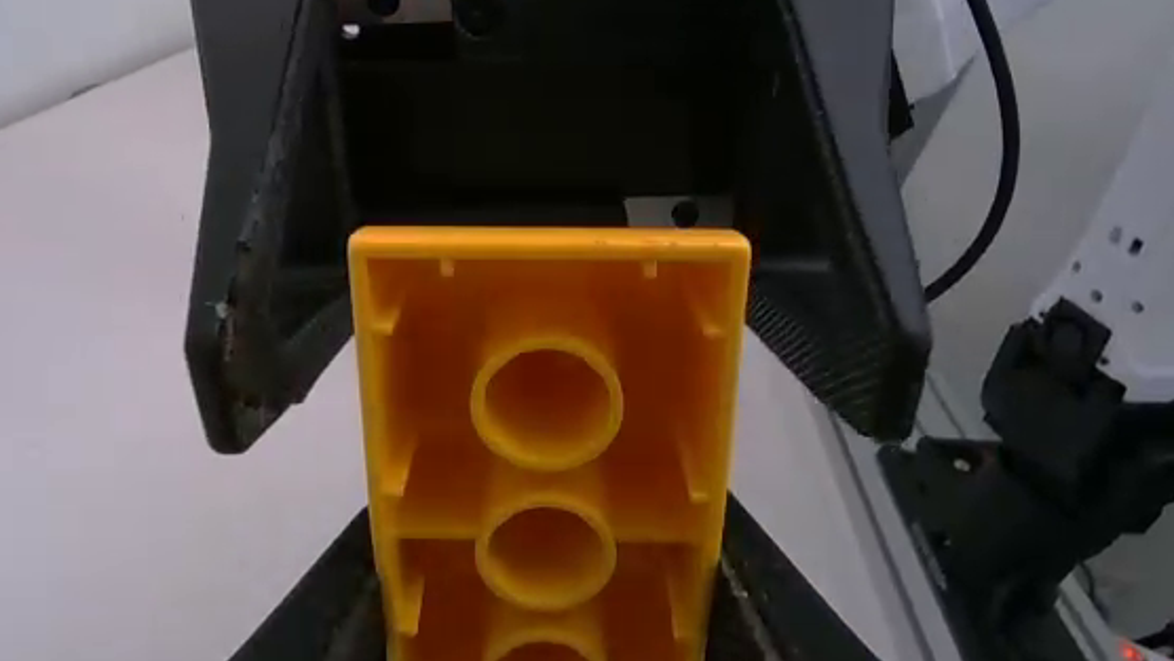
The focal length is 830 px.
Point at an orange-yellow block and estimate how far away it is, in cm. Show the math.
Pixel: (550, 370)
Endpoints: (370, 484), (727, 484)
Size in the image = 727 - 370 = 357 px
Actual size: about 3.2 cm
Depth = focal length * actual size / size in the image = 830 * 3.2 / 357 = 7.4 cm
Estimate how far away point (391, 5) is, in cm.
15.0
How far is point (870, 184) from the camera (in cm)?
9.5
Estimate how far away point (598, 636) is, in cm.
8.0
